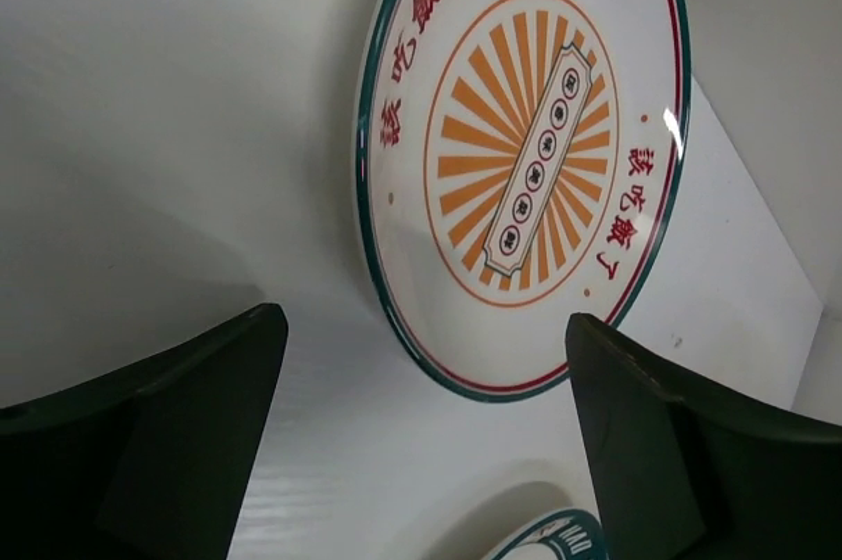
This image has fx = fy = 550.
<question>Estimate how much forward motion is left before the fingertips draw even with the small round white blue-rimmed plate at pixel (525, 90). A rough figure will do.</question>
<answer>10 cm</answer>
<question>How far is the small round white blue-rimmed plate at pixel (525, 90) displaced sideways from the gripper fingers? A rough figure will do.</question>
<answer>right by 4 cm</answer>
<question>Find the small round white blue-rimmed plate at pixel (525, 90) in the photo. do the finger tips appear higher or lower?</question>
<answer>lower</answer>
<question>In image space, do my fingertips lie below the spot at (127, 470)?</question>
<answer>no</answer>
